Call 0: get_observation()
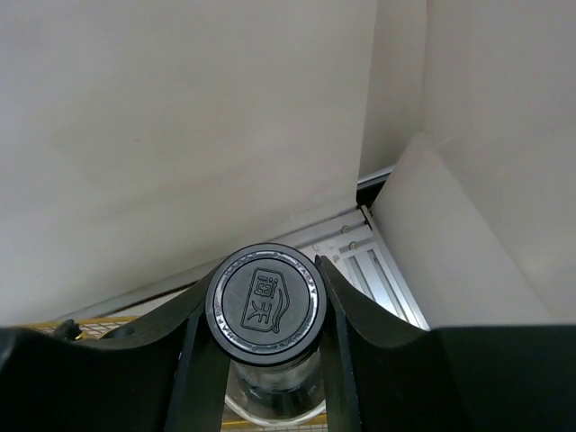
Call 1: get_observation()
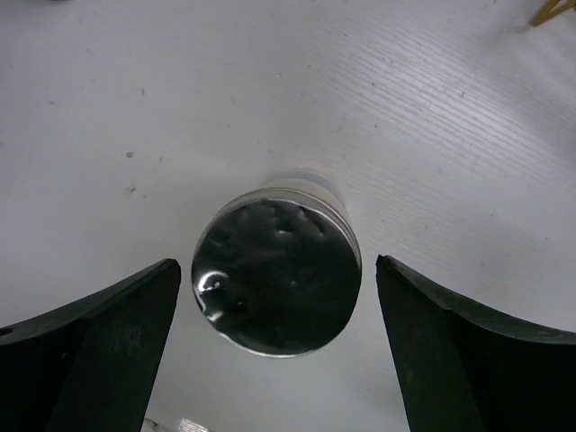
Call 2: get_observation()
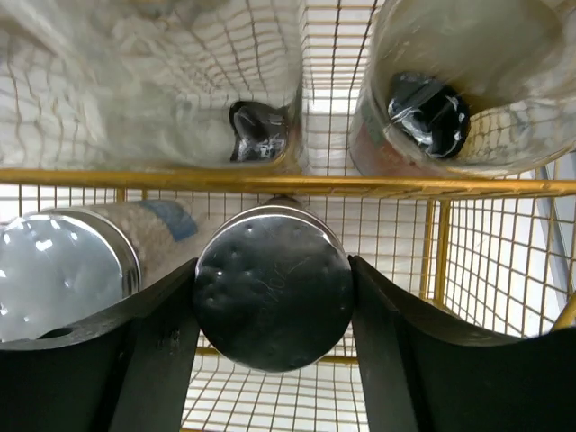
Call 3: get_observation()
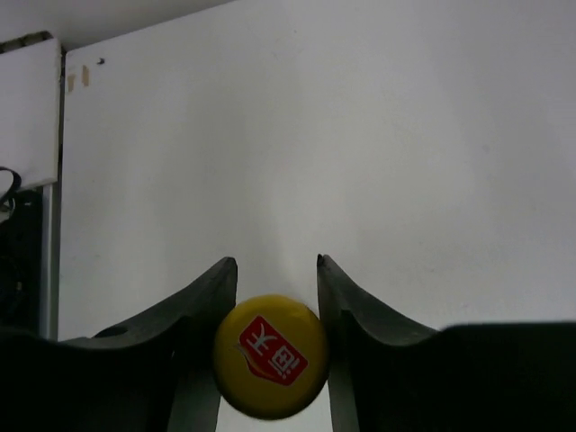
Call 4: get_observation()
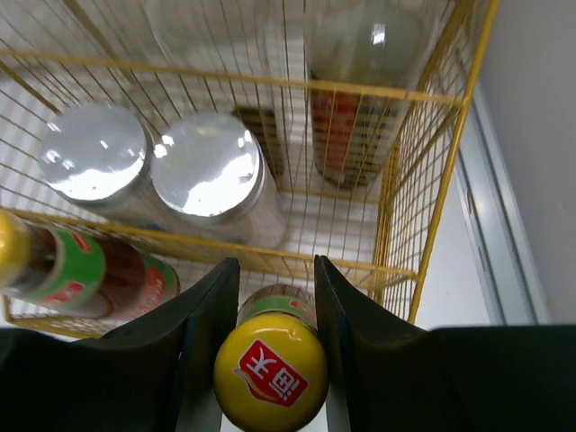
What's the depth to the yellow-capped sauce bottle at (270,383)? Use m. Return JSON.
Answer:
{"answer_m": 0.087}
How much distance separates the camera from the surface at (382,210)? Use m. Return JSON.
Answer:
{"answer_m": 0.343}
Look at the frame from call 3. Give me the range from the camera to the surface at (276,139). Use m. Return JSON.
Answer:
{"answer_m": 0.335}
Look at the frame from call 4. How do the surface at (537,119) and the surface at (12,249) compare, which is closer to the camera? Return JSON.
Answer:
{"answer": "surface at (12,249)"}
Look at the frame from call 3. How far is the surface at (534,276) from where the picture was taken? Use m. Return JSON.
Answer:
{"answer_m": 0.263}
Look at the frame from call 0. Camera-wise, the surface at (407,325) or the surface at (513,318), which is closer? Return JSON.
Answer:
{"answer": "surface at (407,325)"}
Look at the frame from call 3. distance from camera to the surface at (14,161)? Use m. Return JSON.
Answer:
{"answer_m": 0.369}
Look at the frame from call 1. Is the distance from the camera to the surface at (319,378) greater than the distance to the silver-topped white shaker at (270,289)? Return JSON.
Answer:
{"answer": true}
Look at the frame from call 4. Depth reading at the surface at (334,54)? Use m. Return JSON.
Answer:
{"answer_m": 0.183}
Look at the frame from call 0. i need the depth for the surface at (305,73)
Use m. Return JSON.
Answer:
{"answer_m": 0.315}
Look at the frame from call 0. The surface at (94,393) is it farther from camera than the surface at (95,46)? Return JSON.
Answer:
{"answer": false}
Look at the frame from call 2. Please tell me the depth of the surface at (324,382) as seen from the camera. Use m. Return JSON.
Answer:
{"answer_m": 0.317}
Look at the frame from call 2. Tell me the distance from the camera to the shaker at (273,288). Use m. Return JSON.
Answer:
{"answer_m": 0.121}
